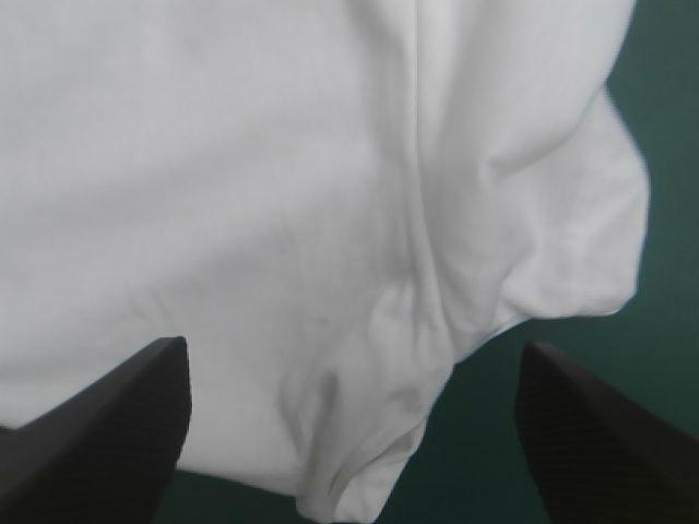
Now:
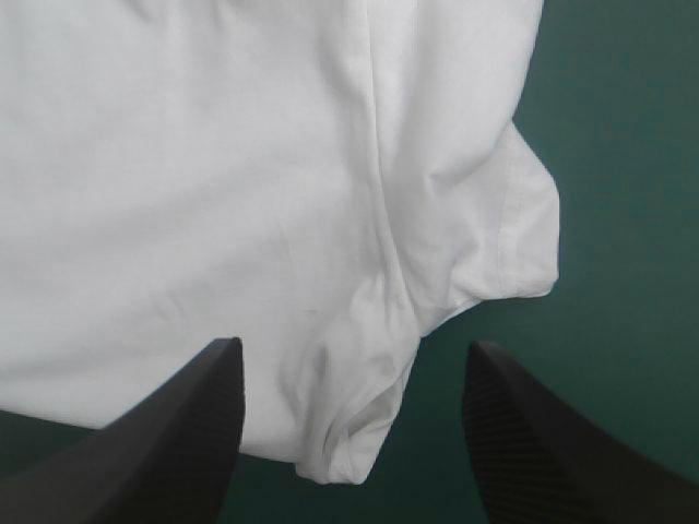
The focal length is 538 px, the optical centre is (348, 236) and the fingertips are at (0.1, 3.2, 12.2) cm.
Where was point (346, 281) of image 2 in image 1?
[365, 285]
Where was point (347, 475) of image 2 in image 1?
[356, 516]
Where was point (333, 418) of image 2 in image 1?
[343, 461]
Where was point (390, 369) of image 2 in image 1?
[415, 404]
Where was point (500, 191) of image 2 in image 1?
[572, 179]
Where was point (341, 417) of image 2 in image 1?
[353, 461]
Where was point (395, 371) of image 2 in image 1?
[422, 408]
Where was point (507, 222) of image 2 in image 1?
[577, 220]
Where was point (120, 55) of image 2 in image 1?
out of view
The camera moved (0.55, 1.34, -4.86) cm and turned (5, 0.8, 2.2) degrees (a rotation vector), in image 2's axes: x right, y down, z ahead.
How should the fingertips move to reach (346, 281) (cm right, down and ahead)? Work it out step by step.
In image 1: (365, 285)
Lens distortion: small
With the camera's turn undone = (365, 285) rotated by (-5, -0.8, -2.2) degrees = (360, 332)
Shift in y = 332 - 281 = 51 px
Pixels from centre = 332 - 236 = 96 px
Depth = (focal length * move down - pixels from centre * move ahead) / shift = (538 * 1.34 - 96 * (-4.86)) / 51 = (720.92 - (-466.56)) / 51 = 1187.48 / 51 = 23.3 cm
Right of the camera = (x - centre x) * depth / focal length = (346 - 348) * 23.3 / 538 = -0.1 cm
Down from the camera = (y - centre y) * depth / focal length = (281 - 236) * 23.3 / 538 = 1.9 cm
From the fingertips = (right, down, depth) - fingertips = (-0.1, 1.9, 23.3) - (0.1, 3.2, 12.2) = (-0.2, -1.3, 11.1) cm
Between the fingers? no
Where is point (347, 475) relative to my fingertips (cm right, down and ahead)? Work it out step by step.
In image 1: (356, 516)
Lens distortion: small
With the camera's turn undone = (356, 516) rotated by (-5, -0.8, -2.2) degrees = (361, 578)
Shift in y = 578 - 475 = 103 px
Pixels from centre = 578 - 236 = 342 px
Depth = (focal length * move down - pixels from centre * move ahead) / shift = (538 * 1.34 - 342 * (-4.86)) / 103 = (720.92 - (-1662.12)) / 103 = 2383.04 / 103 = 23.1 cm
Right of the camera = (x - centre x) * depth / focal length = (347 - 348) * 23.1 / 538 = 0.0 cm
Down from the camera = (y - centre y) * depth / focal length = (475 - 236) * 23.1 / 538 = 10.3 cm
From the fingertips = (right, down, depth) - fingertips = (0.0, 10.3, 23.1) - (0.1, 3.2, 12.2) = (-0.1, 7.1, 10.9) cm
Between the fingers? no
